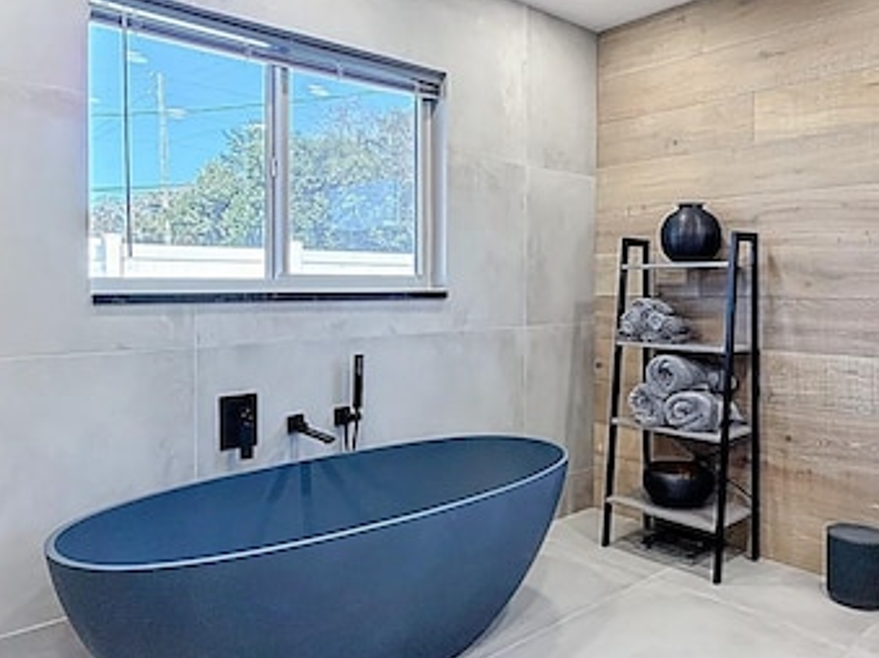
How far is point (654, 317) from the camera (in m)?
3.465
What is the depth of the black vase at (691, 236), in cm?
333.3
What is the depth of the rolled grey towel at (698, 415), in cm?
320.9
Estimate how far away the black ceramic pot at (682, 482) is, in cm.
330.9
